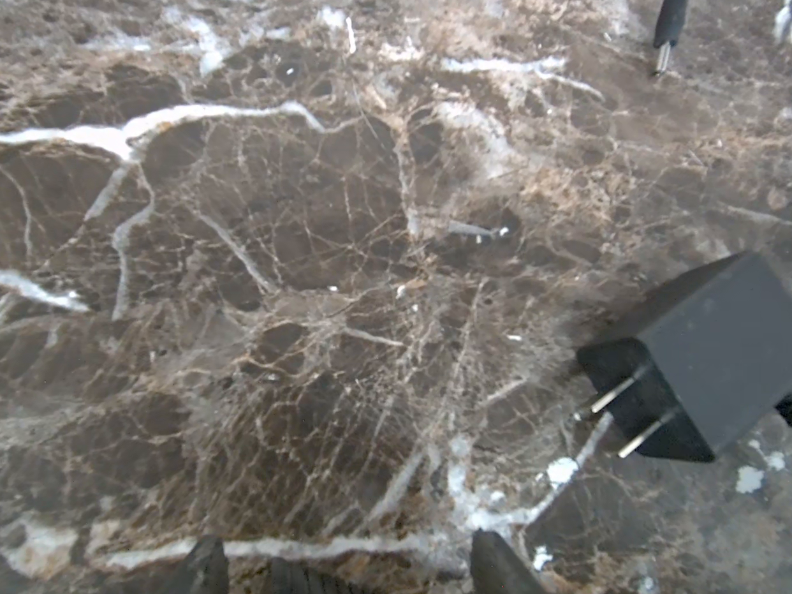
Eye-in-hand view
How far do I need to slide sideways to line up with the black power adapter at (701, 358)? I need it in cm. Format: JSON Use signs: + is left.
Answer:
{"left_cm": -9.2}
How far forward, along the gripper's axis, is the black power adapter at (701, 358) from the tips of the jaws? I need it in cm. Format: JSON
Answer:
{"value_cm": 3.1}
Per the end effector's camera, does it need to go up or down to point at the black power adapter at (701, 358)? Format: JSON
Answer:
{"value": "up"}
